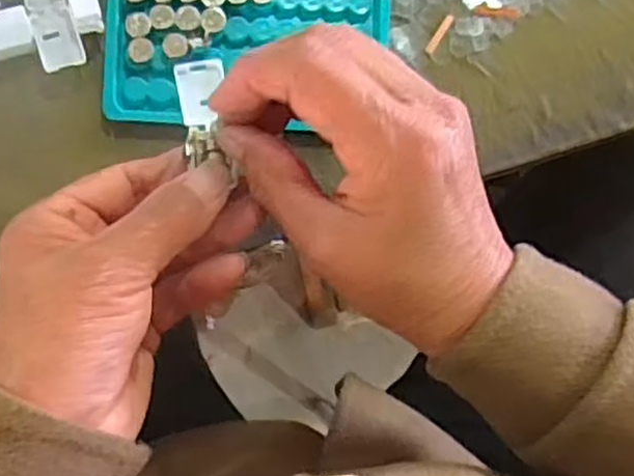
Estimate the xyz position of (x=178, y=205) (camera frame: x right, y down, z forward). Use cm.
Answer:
(-4.9, -1.1, 26.1)

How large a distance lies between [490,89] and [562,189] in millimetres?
115

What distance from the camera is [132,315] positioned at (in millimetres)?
243

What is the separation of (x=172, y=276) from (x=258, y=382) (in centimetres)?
74.2

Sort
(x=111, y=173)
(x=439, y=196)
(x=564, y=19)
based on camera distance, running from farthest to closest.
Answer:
(x=564, y=19) → (x=111, y=173) → (x=439, y=196)

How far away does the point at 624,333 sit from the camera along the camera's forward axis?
0.877ft

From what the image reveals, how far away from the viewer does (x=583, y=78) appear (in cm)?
38.3

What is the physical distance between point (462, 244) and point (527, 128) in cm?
13.8

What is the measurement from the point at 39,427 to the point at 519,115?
0.266 meters

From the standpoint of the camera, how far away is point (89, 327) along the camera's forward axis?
9.12 inches

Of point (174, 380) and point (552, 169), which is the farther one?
point (174, 380)

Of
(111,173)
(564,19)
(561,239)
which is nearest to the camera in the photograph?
(111,173)

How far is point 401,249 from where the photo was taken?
25.3 cm

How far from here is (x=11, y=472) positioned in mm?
213

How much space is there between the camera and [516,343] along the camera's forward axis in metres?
0.262

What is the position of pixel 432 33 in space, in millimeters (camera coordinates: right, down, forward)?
(53, -95, 372)

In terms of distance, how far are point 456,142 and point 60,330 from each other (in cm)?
14.1

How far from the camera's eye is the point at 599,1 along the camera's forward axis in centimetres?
38.9

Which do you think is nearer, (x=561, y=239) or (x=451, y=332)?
(x=451, y=332)

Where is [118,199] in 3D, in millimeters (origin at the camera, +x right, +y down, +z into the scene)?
(-75, -14, 278)

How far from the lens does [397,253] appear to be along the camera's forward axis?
0.254m

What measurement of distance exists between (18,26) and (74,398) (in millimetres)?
184

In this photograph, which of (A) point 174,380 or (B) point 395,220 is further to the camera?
(A) point 174,380
